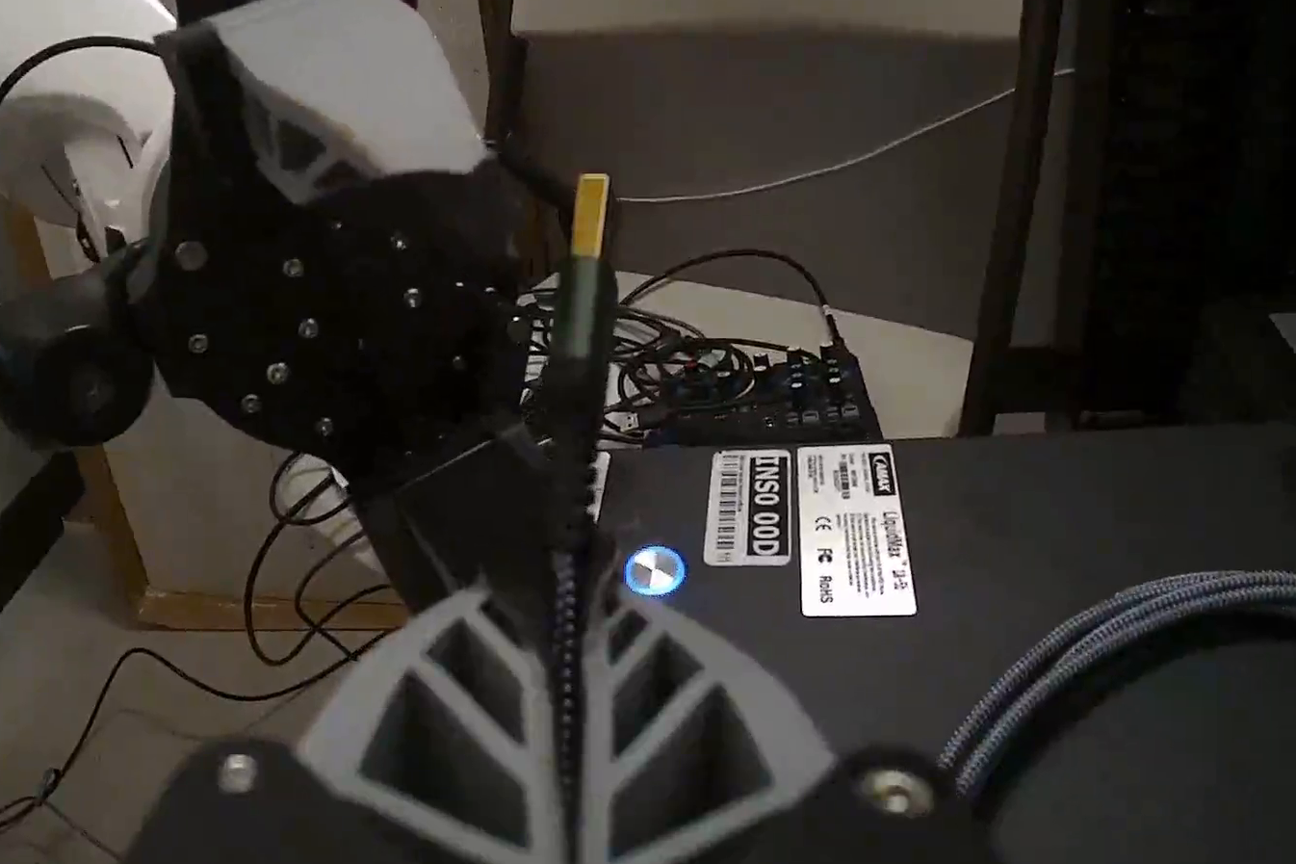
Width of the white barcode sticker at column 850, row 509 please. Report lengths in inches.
around 1.2 inches

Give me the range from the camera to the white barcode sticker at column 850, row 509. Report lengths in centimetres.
around 28.1 centimetres

